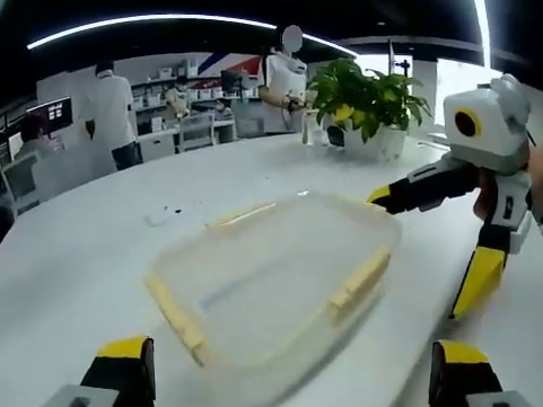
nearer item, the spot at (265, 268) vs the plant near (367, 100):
the spot at (265, 268)
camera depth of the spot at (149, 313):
182 millimetres
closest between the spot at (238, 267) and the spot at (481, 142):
the spot at (481, 142)
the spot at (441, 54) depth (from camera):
3328 millimetres
